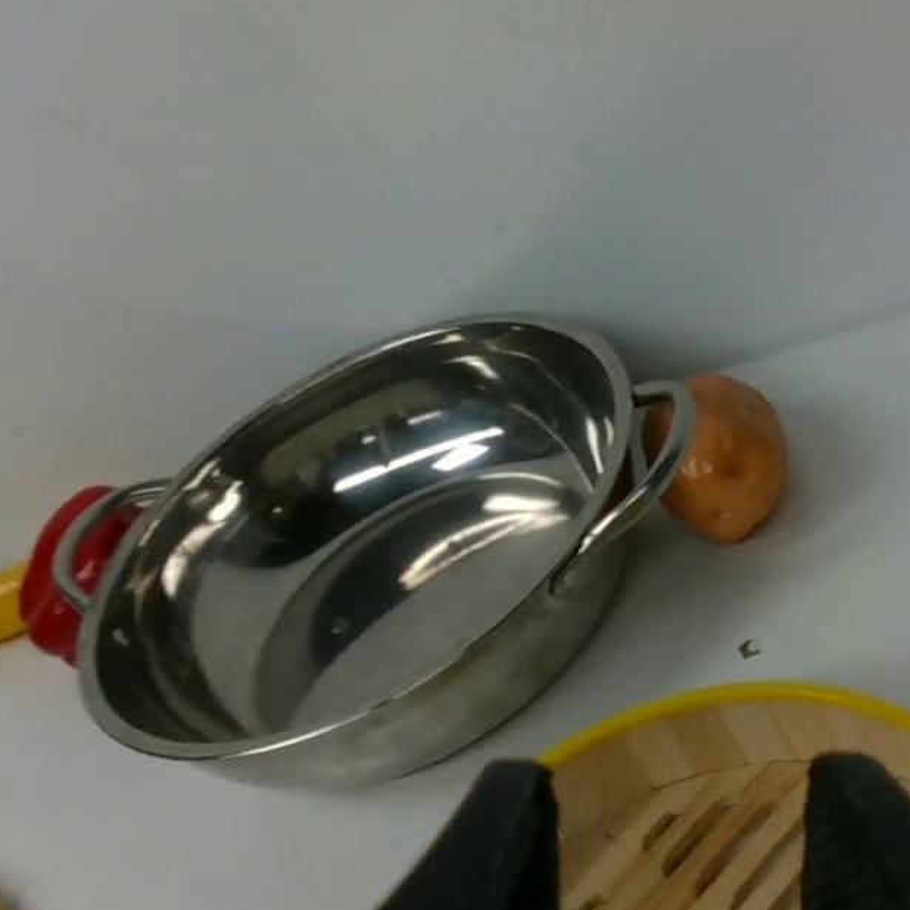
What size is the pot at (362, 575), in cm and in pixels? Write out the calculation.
True span ≈ 27.3 cm
Edge pixels: (104, 729), (679, 386)
Apparent span = √((679 − 104)² + (729 − 386)²) = 670 px
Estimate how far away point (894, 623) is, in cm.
53.1
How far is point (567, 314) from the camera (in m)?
0.722
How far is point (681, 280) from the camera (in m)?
0.698
